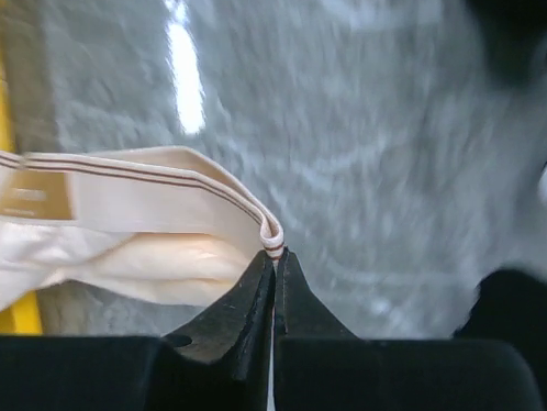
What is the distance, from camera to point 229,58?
1.179ft

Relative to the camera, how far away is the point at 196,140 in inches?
13.95

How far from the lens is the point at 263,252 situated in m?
0.140

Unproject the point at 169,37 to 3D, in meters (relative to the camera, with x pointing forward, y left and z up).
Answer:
(0.346, 0.082, 0.133)

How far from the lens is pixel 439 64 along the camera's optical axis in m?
0.415

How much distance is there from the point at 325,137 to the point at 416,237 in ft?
0.440

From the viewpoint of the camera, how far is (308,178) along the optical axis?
38.2 centimetres

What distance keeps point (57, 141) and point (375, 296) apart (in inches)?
11.81

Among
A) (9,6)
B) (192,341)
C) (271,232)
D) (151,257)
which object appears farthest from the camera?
(9,6)

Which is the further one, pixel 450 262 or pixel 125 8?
pixel 450 262

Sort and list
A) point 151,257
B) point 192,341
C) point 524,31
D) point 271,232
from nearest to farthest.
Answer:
point 192,341, point 271,232, point 151,257, point 524,31

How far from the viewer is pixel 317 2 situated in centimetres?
37.8

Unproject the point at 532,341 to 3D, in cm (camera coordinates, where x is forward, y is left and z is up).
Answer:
(26.3, -16.4, -8.6)

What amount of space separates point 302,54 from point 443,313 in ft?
0.938

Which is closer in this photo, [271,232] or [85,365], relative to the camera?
[85,365]

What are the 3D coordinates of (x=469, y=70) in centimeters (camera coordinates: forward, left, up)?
(42.5, -19.8, 13.6)

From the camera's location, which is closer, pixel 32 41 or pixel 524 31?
pixel 32 41

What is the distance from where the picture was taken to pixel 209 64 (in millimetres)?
355

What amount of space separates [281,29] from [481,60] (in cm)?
21.2

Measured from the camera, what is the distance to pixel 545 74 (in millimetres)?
451

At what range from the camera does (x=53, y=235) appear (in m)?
0.220

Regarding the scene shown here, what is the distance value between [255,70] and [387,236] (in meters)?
0.193

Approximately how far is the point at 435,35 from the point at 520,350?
0.296 m
